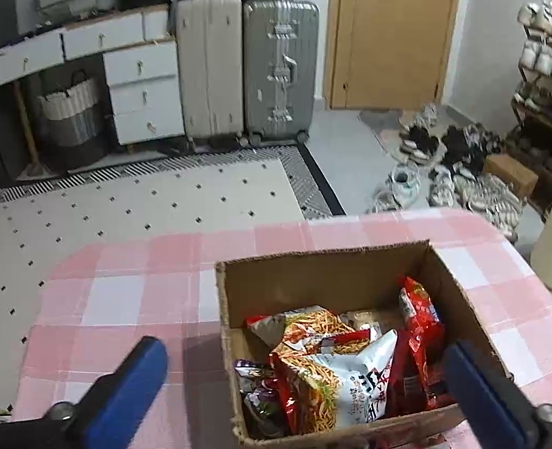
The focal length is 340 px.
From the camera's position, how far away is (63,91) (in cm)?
161.6

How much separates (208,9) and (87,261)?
1.61m

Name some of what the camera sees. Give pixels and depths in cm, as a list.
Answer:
- pink checked table (140, 283): 48.6 cm
- open cardboard box (332, 267): 37.4 cm
- red bag (420, 339): 31.5 cm
- patterned rug (123, 206): 164.6 cm

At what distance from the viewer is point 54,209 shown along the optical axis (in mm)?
1639

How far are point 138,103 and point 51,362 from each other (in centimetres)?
176.5

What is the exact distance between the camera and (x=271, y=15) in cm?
164.9

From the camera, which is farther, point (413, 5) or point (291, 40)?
point (413, 5)

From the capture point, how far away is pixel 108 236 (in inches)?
57.80

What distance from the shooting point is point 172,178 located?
183.6 cm

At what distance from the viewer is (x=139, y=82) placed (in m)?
1.74

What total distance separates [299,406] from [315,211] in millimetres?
1374

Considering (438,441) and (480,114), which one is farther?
(480,114)

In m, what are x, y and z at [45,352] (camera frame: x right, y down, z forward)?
(-0.330, 0.169, 0.380)

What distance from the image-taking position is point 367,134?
2.31 meters

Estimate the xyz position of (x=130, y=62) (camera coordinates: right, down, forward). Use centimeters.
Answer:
(-82.5, -90.7, 164.7)

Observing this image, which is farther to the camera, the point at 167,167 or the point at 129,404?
the point at 167,167

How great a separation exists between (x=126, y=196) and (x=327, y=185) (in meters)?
1.07

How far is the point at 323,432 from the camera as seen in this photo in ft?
0.69
